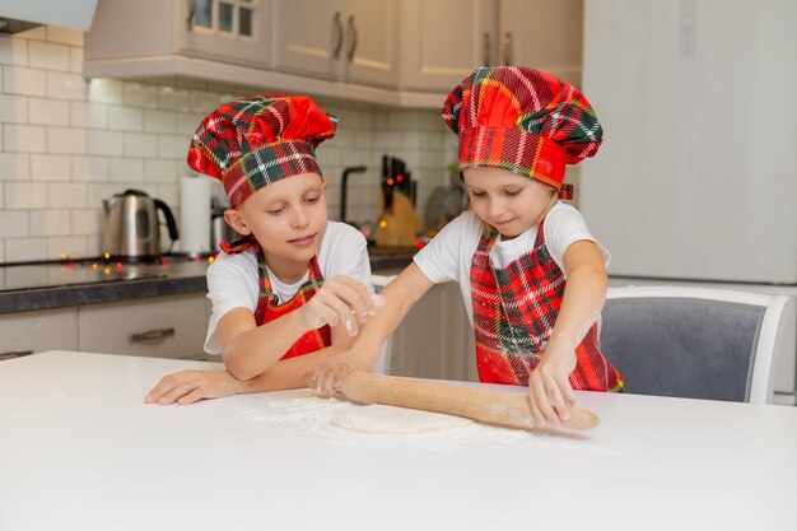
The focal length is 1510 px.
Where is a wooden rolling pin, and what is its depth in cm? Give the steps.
Location: (452, 400)
Opposite edges: (310, 380), (597, 423)
Apparent size = sqrt((597 - 310)**2 + (423 - 380)**2) = 290 px
Real size ~ 40.7 cm
Distance = focal length * real size / apparent size = 1510 * 40.7 / 290 = 211.9 cm
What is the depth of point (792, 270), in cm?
403.8
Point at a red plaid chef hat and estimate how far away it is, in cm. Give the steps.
Location: (522, 124)
Opposite edges: (446, 101), (599, 145)
Apparent size = sqrt((599 - 446)**2 + (145 - 101)**2) = 159 px
Real size ~ 25.6 cm
Distance = focal length * real size / apparent size = 1510 * 25.6 / 159 = 243.1 cm
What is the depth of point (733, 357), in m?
2.579
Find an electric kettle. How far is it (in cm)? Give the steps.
Location: (134, 226)
Opposite edges: (102, 229), (173, 219)
Apparent size = sqrt((173 - 102)**2 + (229 - 219)**2) = 72 px
Real size ~ 19.0 cm
Distance = focal length * real size / apparent size = 1510 * 19.0 / 72 = 398.5 cm
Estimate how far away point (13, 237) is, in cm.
378.0
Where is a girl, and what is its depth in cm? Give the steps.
Location: (512, 243)
Opposite edges: (522, 68), (537, 424)
Apparent size = sqrt((537 - 522)**2 + (424 - 68)**2) = 356 px
Real size ~ 58.0 cm
Distance = focal length * real size / apparent size = 1510 * 58.0 / 356 = 246.0 cm
